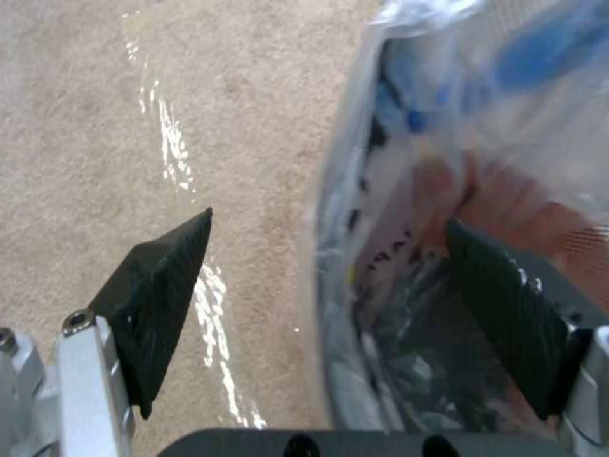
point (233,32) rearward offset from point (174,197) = 3.3 inches.
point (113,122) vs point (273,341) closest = Point (273,341).
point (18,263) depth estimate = 14.2 inches.
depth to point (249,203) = 15.4 inches.
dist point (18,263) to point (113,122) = 6.6 inches.
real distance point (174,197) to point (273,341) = 7.3 inches.
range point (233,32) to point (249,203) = 8.7 inches.
